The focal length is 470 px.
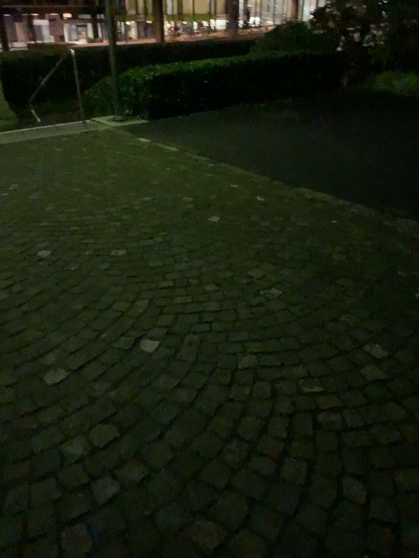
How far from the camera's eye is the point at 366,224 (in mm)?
3305

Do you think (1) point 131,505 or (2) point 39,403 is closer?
(1) point 131,505

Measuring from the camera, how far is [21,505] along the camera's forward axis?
4.66 ft

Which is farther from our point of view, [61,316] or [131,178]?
[131,178]

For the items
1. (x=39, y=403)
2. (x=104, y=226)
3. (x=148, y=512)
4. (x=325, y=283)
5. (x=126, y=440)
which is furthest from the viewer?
(x=104, y=226)

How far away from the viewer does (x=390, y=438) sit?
1618mm

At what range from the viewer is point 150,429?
1.68 m

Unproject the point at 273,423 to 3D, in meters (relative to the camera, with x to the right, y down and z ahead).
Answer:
(0.23, 0.55, 1.69)

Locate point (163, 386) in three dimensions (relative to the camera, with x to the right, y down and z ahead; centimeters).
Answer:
(-18, 46, 188)

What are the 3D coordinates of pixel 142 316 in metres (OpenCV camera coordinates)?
(-0.33, 0.22, 2.32)

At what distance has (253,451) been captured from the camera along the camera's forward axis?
5.20 ft

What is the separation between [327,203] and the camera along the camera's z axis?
3.69 meters

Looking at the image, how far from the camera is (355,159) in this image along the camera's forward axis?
4723mm

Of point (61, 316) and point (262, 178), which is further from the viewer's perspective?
point (262, 178)

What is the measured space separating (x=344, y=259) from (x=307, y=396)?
1245mm

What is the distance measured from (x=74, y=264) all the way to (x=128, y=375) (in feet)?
3.70

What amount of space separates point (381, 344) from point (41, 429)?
1.45 m

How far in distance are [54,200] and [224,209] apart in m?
1.43

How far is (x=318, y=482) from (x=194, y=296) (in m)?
1.21

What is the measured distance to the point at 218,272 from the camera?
2.69 meters

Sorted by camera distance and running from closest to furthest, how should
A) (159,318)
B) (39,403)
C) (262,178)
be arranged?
(39,403), (159,318), (262,178)

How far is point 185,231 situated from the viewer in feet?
10.6

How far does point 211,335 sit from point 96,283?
829 millimetres
